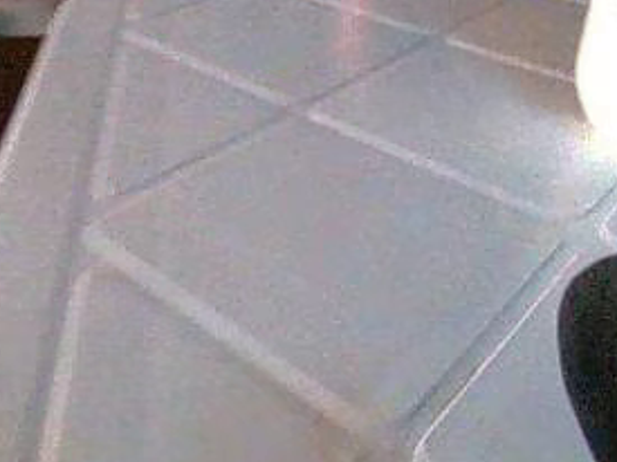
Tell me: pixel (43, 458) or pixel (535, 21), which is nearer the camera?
Pixel (43, 458) is the nearer one.
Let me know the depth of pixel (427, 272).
The camera is 22.3 centimeters from pixel (427, 272).
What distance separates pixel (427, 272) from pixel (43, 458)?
Around 10.4 centimeters, point to point.
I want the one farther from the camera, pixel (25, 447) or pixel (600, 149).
My answer is pixel (600, 149).
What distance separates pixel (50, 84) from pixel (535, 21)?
Straight line: 21.0 centimeters.
